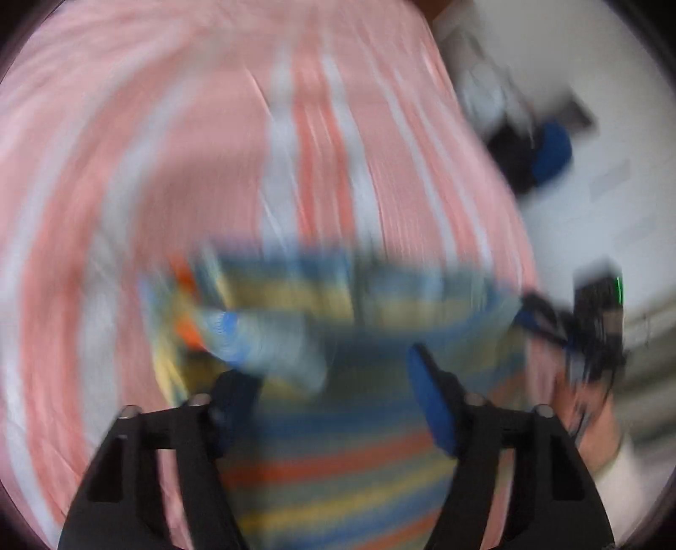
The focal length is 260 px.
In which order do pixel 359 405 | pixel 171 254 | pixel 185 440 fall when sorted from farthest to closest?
pixel 359 405
pixel 171 254
pixel 185 440

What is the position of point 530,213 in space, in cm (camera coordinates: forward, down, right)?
(158.8, -53.4, 155.2)

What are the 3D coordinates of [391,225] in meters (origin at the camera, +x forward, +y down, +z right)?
(0.247, -0.054, 0.055)

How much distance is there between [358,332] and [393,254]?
0.085m

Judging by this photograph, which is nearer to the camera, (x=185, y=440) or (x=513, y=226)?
(x=185, y=440)

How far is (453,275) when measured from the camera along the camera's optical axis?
26.8cm

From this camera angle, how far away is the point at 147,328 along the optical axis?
117 millimetres

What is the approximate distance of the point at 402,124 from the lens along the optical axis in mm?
353

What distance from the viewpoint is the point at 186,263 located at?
0.462 feet

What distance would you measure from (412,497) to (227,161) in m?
0.311

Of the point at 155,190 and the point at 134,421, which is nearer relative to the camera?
the point at 134,421

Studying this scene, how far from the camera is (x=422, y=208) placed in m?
0.287

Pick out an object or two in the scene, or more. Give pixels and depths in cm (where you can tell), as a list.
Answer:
- white floor (612, 190)
- small striped garment (338, 456): 14.1 cm
- pink-and-white striped bedspread (211, 148): 17.2 cm

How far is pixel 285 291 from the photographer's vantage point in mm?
169

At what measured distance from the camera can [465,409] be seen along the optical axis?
7.0cm

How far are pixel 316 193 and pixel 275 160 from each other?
46 millimetres

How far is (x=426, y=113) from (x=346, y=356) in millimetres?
508

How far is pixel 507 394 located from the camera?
0.257 m
